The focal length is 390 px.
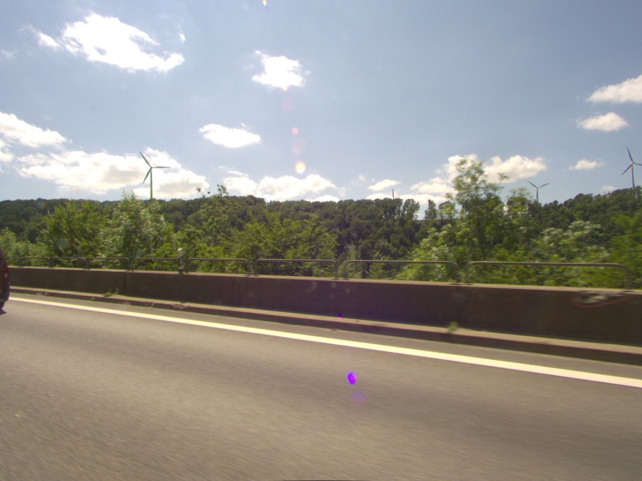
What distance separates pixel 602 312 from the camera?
19.0 ft

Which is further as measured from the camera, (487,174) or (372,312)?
(487,174)

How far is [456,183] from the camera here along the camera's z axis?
19140 mm

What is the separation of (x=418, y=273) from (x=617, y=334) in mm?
10270

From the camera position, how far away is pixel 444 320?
6.98m

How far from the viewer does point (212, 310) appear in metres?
9.23

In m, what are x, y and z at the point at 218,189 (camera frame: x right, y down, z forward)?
(-7.88, -3.75, 30.47)

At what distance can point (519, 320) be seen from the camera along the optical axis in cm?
637

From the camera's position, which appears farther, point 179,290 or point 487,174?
point 487,174

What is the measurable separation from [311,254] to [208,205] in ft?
53.1

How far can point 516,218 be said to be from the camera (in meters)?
19.7

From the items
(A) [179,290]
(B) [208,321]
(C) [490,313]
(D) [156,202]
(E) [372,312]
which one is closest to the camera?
(C) [490,313]

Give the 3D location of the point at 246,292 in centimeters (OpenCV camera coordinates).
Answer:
(-182, 121, 954)

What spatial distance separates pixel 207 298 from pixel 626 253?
11.7 meters

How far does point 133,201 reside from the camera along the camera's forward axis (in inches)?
856

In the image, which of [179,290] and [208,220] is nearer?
[179,290]

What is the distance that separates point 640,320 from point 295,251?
11.9 metres

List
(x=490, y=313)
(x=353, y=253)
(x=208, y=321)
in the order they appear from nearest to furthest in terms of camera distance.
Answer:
(x=490, y=313), (x=208, y=321), (x=353, y=253)

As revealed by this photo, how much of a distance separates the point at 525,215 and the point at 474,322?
1414cm

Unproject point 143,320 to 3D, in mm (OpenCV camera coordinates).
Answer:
(-3936, 1693, 8676)

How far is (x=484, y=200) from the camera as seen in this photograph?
1998 cm

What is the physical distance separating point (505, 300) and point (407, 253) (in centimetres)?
971

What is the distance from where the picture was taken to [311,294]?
28.0 feet
